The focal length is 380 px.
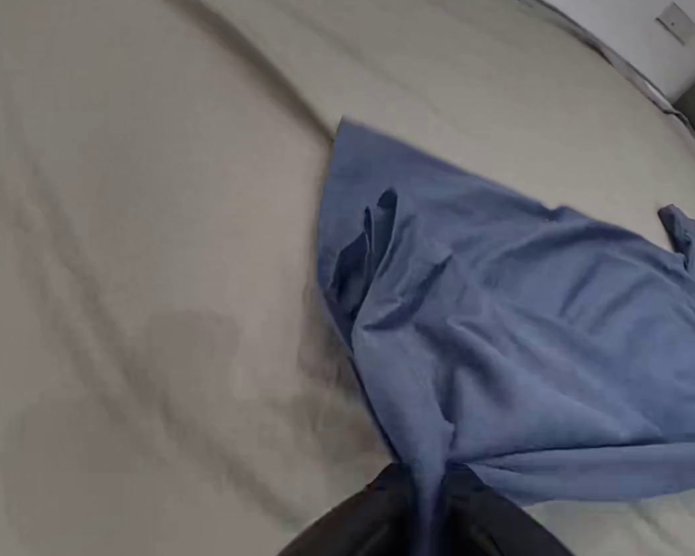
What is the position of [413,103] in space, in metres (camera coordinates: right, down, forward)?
(0.057, -0.171, 0.341)

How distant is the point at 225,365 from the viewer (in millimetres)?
187

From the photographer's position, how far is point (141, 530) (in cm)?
13.7

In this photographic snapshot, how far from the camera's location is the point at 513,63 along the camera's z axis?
485 mm

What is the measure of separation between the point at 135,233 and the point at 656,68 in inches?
63.74

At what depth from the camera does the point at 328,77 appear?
32.1 centimetres

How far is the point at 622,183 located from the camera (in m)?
0.428

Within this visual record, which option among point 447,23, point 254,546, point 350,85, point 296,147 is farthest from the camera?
point 447,23

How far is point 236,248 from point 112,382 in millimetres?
101

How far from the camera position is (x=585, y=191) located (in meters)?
0.376

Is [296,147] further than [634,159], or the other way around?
[634,159]

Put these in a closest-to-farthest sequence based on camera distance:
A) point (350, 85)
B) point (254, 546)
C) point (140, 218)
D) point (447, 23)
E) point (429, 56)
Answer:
1. point (254, 546)
2. point (140, 218)
3. point (350, 85)
4. point (429, 56)
5. point (447, 23)

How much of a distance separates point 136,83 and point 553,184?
1.345 ft

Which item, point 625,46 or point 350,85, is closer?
point 350,85

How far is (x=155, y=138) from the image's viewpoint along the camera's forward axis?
0.782 ft

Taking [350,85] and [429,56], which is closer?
[350,85]

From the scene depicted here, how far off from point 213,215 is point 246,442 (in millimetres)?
132

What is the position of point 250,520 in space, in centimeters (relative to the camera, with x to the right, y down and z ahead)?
(-5.2, 11.3, 15.4)

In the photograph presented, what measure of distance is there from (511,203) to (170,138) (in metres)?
0.267

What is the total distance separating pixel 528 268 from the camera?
0.846ft

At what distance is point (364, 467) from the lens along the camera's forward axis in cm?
17.8

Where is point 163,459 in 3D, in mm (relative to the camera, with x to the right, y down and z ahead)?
(-92, 83, 157)

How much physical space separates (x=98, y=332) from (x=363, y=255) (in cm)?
15.7
